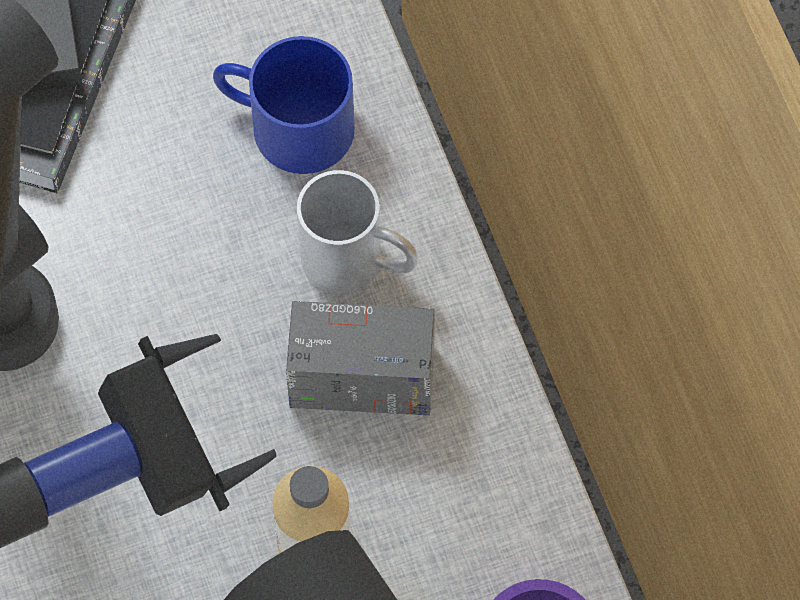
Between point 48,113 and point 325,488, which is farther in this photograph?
point 48,113

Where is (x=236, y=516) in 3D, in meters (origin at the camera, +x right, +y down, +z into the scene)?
(-0.132, 0.174, 2.842)

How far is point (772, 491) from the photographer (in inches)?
111.25

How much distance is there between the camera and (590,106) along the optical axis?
3.02 meters

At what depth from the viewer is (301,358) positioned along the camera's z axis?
2.82 meters

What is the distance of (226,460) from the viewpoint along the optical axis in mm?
2862

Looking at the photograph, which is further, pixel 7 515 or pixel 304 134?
pixel 304 134

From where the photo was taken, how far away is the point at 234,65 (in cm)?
292.9

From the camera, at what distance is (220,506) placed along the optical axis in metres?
2.45

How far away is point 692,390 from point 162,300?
18.00 inches

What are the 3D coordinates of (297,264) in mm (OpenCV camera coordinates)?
(-85, -30, 2935)

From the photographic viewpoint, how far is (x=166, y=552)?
2.83 meters

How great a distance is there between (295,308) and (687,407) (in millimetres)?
397

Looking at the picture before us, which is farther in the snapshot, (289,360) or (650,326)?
(650,326)

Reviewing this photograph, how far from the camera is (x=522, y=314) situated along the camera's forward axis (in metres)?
3.66

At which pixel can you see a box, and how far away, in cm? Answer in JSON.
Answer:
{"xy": [360, 358], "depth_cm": 281.6}

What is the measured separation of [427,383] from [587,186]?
1.288 ft

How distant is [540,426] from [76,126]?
468 mm
